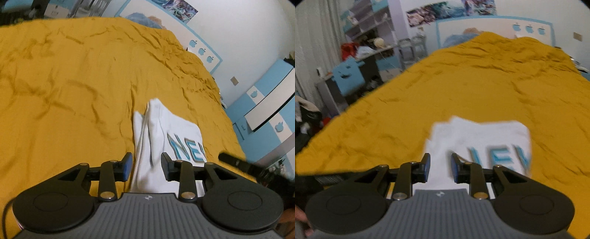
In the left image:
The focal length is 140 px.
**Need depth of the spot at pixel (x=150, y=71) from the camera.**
663mm.

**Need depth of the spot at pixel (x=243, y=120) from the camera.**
1895mm.

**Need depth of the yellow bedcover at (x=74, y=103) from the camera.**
250mm.

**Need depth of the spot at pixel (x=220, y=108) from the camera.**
1247mm.

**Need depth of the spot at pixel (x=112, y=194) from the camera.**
61mm.

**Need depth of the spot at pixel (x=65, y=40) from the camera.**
367mm.

